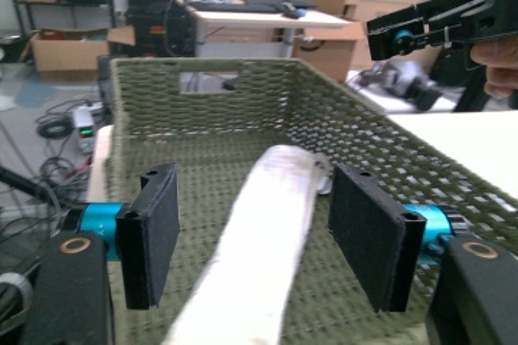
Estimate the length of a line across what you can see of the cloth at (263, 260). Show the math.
True size ≈ 7.2 cm
Edge pixels: (219, 237), (294, 276)
Apparent size = √((294 − 219)² + (276 − 237)²) = 85 px
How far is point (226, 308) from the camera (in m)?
0.228
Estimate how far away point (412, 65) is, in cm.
248.7
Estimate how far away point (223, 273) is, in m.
0.252
